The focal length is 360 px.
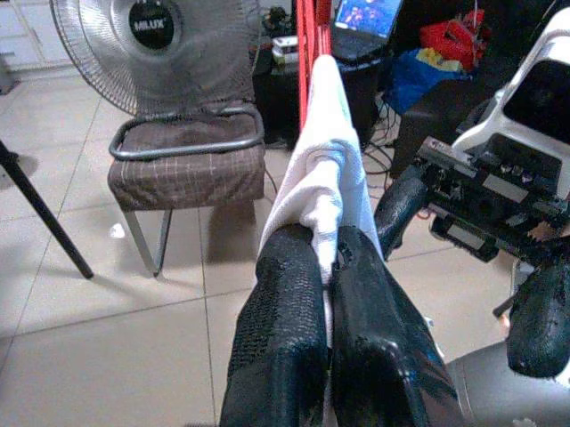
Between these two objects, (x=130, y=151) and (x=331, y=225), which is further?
(x=130, y=151)

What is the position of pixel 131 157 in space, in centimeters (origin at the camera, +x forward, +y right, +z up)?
(96.2, -42.2, 14.2)

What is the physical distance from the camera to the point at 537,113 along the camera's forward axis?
0.511ft

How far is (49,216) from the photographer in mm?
1020

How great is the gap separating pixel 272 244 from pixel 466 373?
409 mm

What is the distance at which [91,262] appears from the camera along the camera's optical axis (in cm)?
125.0

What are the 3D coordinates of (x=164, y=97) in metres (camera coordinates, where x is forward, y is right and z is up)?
(1.032, -0.359, 0.326)

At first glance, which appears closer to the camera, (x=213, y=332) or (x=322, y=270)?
(x=322, y=270)

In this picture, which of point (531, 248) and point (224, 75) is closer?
point (531, 248)

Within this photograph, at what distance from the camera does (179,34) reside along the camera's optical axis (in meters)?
0.84

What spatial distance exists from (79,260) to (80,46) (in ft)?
2.09

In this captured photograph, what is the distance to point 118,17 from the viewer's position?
0.82 metres

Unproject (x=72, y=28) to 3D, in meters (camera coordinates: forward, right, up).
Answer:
(0.849, -0.511, 0.431)

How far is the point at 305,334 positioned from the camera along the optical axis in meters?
0.06

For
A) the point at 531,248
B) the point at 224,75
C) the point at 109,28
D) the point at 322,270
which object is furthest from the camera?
the point at 224,75

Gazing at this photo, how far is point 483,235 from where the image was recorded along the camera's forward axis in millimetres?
187

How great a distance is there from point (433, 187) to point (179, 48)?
832 millimetres

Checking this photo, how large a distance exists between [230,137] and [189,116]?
189 millimetres

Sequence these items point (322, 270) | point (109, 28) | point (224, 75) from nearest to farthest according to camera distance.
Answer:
point (322, 270) < point (109, 28) < point (224, 75)

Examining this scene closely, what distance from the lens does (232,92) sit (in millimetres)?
1143

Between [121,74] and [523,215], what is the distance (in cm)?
99.8

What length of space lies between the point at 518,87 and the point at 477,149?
0.03 m

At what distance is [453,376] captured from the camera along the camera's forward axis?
402mm
